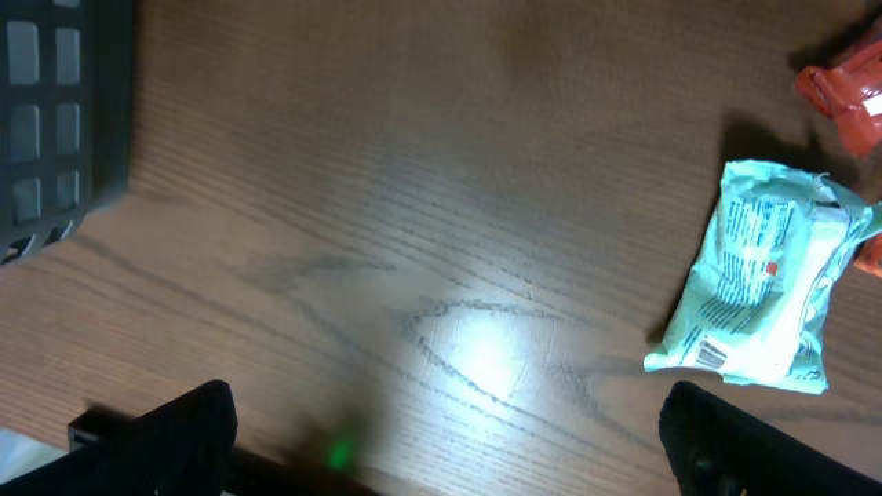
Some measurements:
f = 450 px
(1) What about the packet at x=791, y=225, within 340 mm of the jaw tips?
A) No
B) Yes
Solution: B
